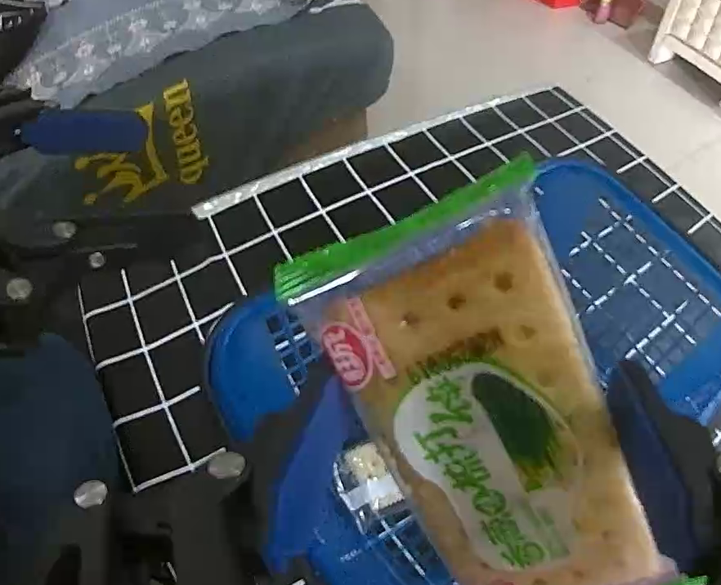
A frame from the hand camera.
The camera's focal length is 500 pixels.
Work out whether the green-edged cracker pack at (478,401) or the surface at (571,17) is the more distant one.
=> surface at (571,17)
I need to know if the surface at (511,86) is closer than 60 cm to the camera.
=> Nope
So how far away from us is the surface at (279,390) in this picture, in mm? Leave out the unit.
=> 270
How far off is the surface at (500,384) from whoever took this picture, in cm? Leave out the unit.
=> 10.3
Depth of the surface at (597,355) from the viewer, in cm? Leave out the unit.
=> 34.0
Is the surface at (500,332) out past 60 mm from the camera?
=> Yep
